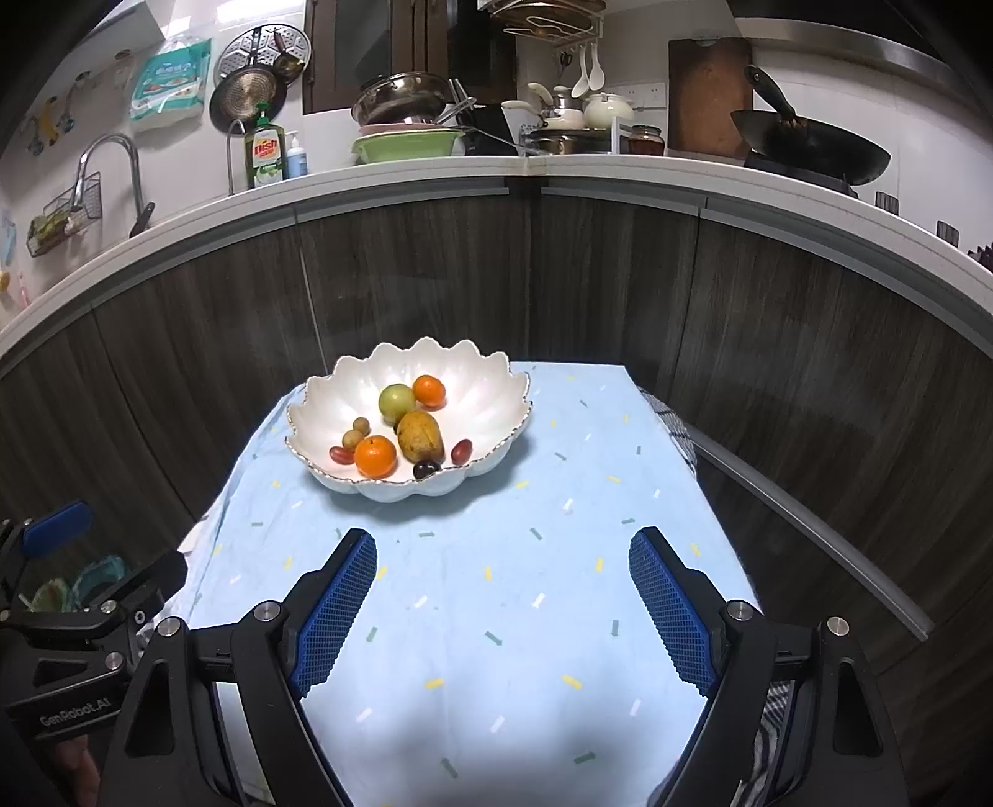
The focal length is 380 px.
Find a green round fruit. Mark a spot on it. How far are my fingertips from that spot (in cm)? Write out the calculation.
Where the fingertips would meet: pixel (505, 532), depth ≈ 12.9 cm
Green round fruit: pixel (398, 399), depth ≈ 44.8 cm
Forward = object depth - fingertip depth = 44.8 - 12.9 = 31.9 cm
Right of the fingertips ≈ -12.6 cm
Down from the fingertips ≈ -7.0 cm
Distance = √(forward² + right² + down²) = √(31.9² + (-12.6)² + (-7.0)²) = 35.0 cm
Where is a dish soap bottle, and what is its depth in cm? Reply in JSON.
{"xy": [267, 141], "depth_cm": 62.0}
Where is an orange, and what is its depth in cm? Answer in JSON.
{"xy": [373, 455], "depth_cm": 38.1}
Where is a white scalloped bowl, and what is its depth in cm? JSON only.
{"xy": [488, 407], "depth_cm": 48.3}
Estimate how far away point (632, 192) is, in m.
0.463
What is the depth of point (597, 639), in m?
0.254
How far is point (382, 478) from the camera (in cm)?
39.3
